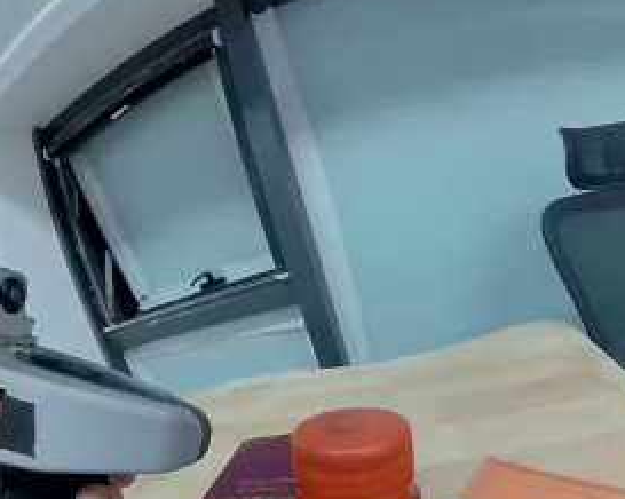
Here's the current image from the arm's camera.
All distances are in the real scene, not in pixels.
**Can you measure the spot at x=582, y=449 to the spot at x=278, y=376?**
The direct distance between the spot at x=582, y=449 and the spot at x=278, y=376 works out to 643 millimetres.

**Which one is more in the foreground, the spot at x=513, y=305 or the spot at x=520, y=490?**
Of the spot at x=520, y=490 and the spot at x=513, y=305, the one nearer the lens is the spot at x=520, y=490.

**Say the depth of the spot at x=472, y=117.**
Looking through the camera, the spot at x=472, y=117 is about 916 millimetres away.

